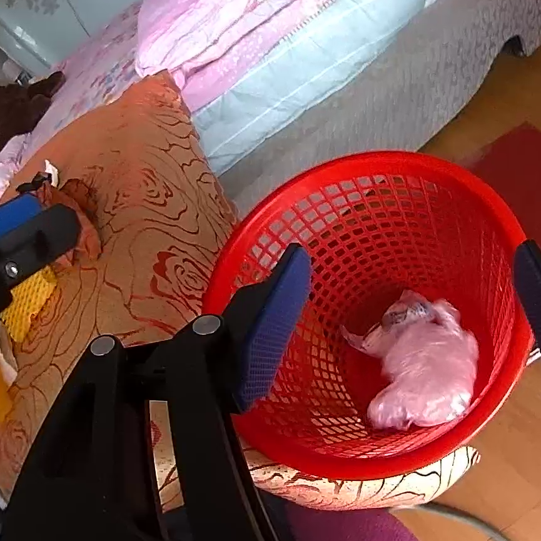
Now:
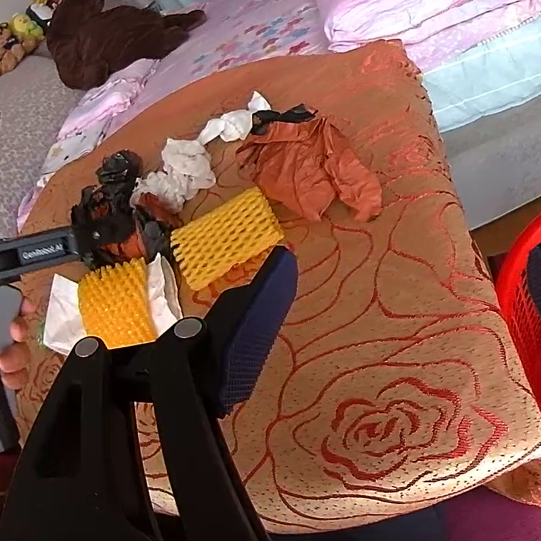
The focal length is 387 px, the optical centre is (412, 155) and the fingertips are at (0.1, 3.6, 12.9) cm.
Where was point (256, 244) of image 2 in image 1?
[38, 295]
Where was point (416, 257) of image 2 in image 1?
[115, 285]
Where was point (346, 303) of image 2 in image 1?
[82, 334]
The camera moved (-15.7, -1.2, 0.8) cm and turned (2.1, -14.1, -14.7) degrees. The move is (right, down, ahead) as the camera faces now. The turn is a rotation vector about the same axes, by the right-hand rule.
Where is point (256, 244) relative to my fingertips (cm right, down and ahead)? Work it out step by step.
In image 1: (38, 295)
Lens distortion: too large to triangulate
Depth by eye ≈ 22.9 cm
Right of the camera ≈ -10.0 cm
Down from the camera ≈ 5.7 cm
Offset = (right, down, depth) - fingertips = (-10.0, 5.7, 22.9) - (0.1, 3.6, 12.9) = (-10.1, 2.1, 10.0) cm
Between the fingers? no
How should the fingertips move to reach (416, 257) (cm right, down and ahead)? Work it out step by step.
In image 1: (115, 285)
Lens distortion: too large to triangulate
Depth by eye ≈ 21.1 cm
Right of the camera = (x - centre x) * depth / focal length = (416 - 412) * 21.1 / 387 = 0.2 cm
Down from the camera = (y - centre y) * depth / focal length = (257 - 155) * 21.1 / 387 = 5.6 cm
Offset = (right, down, depth) - fingertips = (0.2, 5.6, 21.1) - (0.1, 3.6, 12.9) = (0.1, 2.0, 8.2) cm
Between the fingers? no
